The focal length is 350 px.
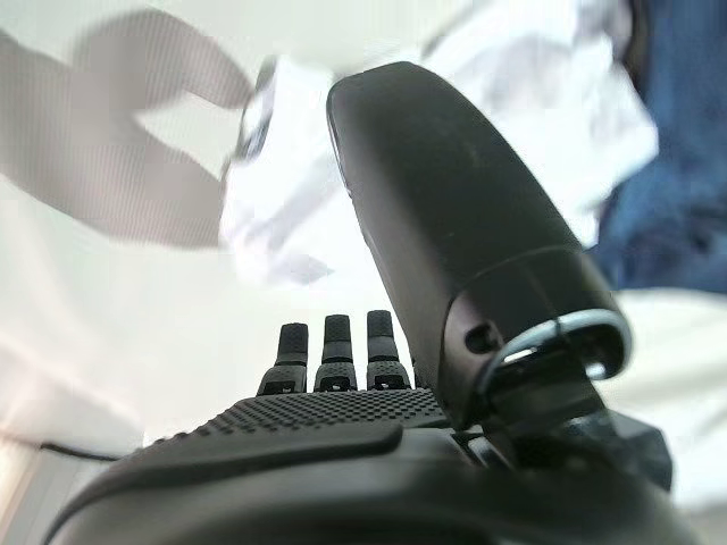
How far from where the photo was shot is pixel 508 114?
0.215 metres

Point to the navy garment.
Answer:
(670, 170)

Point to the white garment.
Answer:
[511, 80]
